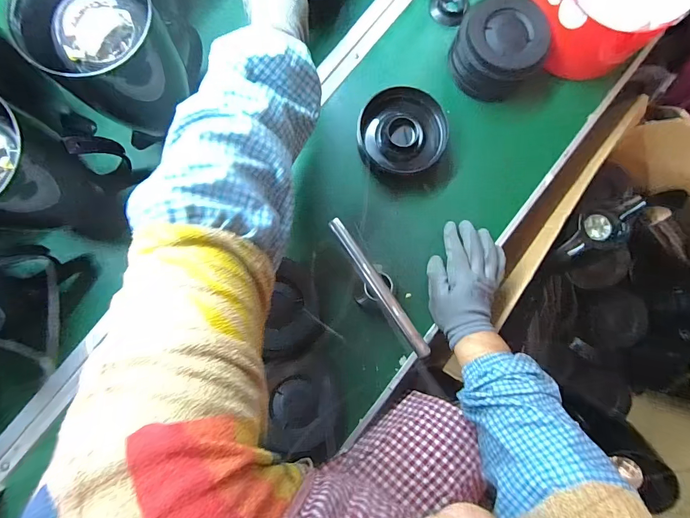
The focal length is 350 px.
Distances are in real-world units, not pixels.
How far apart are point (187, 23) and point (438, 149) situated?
1.305ft

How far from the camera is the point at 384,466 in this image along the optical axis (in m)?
0.431

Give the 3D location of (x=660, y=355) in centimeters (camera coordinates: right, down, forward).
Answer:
(62.8, 19.2, 70.7)

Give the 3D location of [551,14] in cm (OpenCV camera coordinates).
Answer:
(27.5, -32.7, 47.1)

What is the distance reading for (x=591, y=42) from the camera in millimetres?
500

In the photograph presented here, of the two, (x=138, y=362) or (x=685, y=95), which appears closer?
(x=138, y=362)

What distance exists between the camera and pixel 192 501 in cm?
15.7

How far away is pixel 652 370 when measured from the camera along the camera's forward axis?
722 mm

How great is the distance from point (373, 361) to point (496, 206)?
0.946 ft

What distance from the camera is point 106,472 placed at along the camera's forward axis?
151 millimetres

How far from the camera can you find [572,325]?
0.792 meters

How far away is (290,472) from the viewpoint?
239mm

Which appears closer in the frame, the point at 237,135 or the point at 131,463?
the point at 131,463

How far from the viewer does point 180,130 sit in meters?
0.293

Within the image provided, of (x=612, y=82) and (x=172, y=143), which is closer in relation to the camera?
(x=172, y=143)

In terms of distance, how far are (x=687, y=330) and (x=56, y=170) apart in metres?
1.129

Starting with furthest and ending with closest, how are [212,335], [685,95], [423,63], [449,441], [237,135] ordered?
[685,95] → [423,63] → [449,441] → [237,135] → [212,335]

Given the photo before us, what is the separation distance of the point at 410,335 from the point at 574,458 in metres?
0.191

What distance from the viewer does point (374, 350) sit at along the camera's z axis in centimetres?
49.0

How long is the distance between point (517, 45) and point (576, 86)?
0.147m

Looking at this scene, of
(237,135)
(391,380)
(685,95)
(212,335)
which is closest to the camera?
(212,335)

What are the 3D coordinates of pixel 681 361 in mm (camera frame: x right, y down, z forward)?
(644, 196, 678)

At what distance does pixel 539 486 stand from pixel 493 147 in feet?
1.433
